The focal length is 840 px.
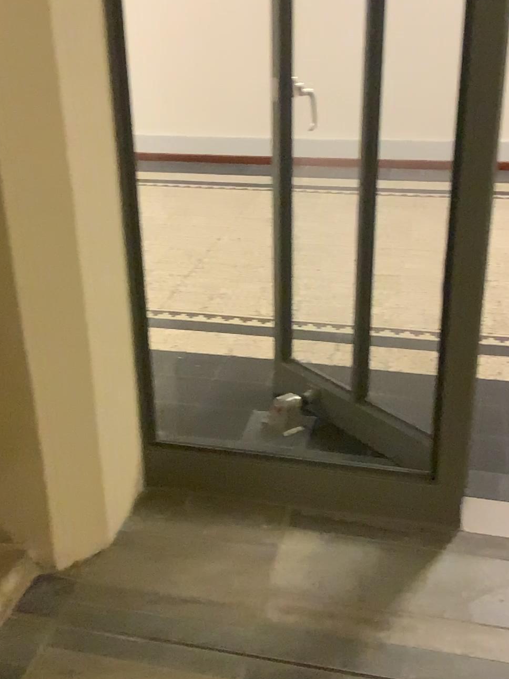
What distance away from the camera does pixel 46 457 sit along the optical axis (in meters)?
2.01

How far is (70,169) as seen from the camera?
179 centimetres

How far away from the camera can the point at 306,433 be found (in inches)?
103

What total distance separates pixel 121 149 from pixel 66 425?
0.68 metres

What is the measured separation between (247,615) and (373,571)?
1.12ft

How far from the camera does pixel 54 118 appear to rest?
1745mm

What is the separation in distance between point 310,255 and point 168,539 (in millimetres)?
1422

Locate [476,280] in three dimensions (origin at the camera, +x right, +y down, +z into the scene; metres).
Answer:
(0.52, -0.14, 1.96)

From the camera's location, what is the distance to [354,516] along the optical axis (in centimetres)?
231

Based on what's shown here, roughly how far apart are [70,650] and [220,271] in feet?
8.19

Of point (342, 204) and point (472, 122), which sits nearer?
point (472, 122)

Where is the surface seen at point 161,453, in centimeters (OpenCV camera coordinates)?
(-28, 34, 250)

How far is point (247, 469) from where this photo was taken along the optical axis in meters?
2.39

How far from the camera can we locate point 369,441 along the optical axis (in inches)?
92.4

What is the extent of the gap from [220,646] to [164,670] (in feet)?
0.44

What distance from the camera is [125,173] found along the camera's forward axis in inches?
80.3

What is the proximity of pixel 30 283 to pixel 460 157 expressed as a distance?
1.01 meters

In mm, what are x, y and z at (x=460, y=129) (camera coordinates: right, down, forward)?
(460, -468, 1860)

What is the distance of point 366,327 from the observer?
2.52 meters
